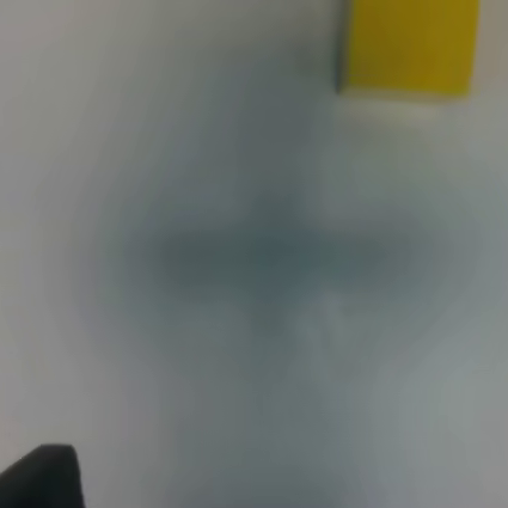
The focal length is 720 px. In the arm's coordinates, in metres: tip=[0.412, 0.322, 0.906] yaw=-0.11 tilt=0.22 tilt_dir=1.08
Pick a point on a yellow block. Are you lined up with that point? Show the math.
Yellow block: at (408, 44)
Going straight down, the gripper lands at: (306, 286)
Error right in the image ≈ 0.032 m
Error up in the image ≈ 0.084 m
Image right, in the arm's axes = (cos(yaw), sin(yaw)) = (cos(-0.11), sin(-0.11)) = (0.994, -0.110)
Image up, in the arm's axes = (-sin(yaw), cos(yaw)) = (0.110, 0.994)
Move = error right × image right + error up × image up = 0.032 × (0.994, -0.110) + 0.084 × (0.110, 0.994) = (0.041, 0.080) m
Goal = tip + move = (0.412, 0.322) + (0.041, 0.080) = (0.453, 0.402) m
Length of the move = √(0.041² + 0.080²) = 0.090 m
Lined up (within 0.02 m)? 0.090 ≥ 0.02, so no
